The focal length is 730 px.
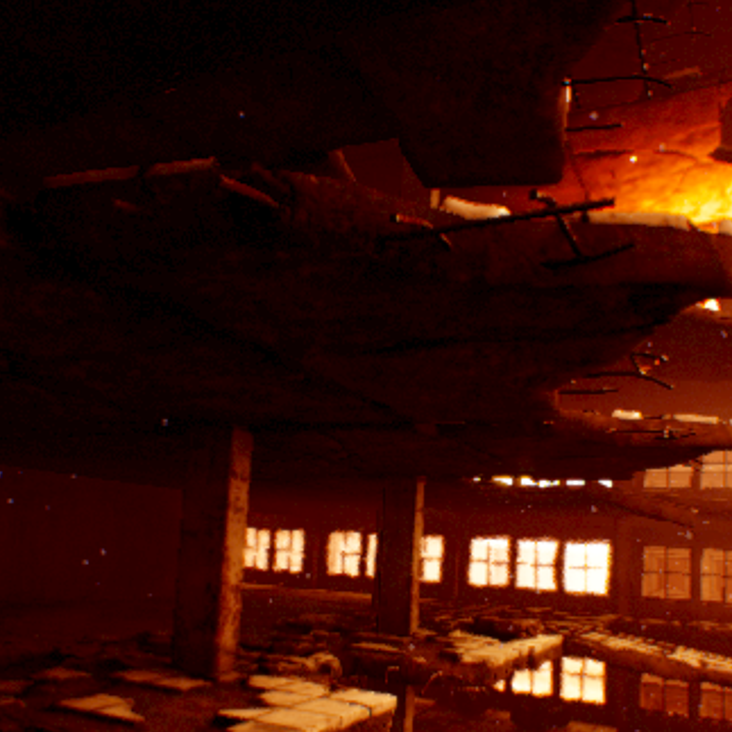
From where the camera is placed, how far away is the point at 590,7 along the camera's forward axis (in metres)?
5.15

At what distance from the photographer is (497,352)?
465 centimetres

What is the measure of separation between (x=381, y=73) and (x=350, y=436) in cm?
348

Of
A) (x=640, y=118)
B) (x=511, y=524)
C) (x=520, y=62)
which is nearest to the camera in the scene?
(x=520, y=62)

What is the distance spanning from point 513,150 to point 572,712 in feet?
57.0

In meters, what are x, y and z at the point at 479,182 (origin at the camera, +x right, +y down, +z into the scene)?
(1.10, -1.70, 7.34)

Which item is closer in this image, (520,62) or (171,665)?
(520,62)

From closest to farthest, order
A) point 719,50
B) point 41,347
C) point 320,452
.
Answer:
1. point 41,347
2. point 320,452
3. point 719,50

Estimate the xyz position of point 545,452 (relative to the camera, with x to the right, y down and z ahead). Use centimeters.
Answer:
(218, 108, 871)

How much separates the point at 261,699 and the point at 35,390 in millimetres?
3426

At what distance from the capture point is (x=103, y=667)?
7.57 metres

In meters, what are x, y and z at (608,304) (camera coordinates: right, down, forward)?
(1.20, -0.28, 3.65)

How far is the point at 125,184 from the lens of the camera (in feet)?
11.1

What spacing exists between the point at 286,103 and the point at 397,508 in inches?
268

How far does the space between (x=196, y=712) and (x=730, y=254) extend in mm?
5182

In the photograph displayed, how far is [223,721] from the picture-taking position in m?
5.46

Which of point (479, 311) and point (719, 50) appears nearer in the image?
point (479, 311)

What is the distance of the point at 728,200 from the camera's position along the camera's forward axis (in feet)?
49.3

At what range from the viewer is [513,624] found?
11.9 m

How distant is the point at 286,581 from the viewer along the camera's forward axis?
24106 mm

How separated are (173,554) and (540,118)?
1462cm

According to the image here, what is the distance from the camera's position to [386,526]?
39.7 ft

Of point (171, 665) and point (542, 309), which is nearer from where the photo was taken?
point (542, 309)
